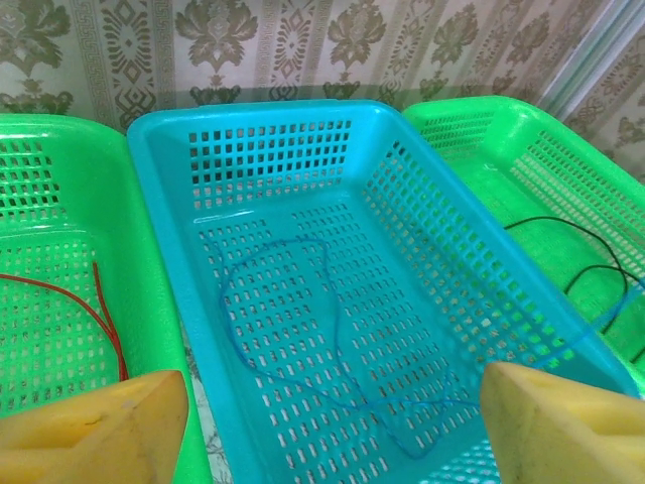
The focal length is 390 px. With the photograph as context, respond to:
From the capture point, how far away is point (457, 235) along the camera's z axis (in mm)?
361

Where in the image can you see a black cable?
(583, 270)

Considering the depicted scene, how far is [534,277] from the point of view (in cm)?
30.6

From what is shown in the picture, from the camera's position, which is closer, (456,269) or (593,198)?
(456,269)

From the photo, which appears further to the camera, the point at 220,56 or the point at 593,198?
the point at 593,198

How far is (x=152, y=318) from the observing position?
21.9 centimetres

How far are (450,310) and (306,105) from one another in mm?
237

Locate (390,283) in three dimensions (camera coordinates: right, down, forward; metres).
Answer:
(0.065, 0.041, 0.397)

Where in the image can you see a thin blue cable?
(325, 264)

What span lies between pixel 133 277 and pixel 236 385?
0.109m

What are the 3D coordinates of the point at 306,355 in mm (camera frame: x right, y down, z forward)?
(-16, 94, 327)

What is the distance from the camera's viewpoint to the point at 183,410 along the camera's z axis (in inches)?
3.69

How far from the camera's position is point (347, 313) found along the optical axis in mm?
365

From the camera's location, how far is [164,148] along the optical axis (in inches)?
12.59

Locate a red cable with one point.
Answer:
(114, 338)

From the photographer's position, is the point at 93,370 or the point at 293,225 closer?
the point at 93,370

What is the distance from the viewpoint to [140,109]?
0.348 meters

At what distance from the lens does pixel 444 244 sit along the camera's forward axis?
0.369m

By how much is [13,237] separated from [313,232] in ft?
0.867

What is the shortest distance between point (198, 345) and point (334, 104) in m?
0.275
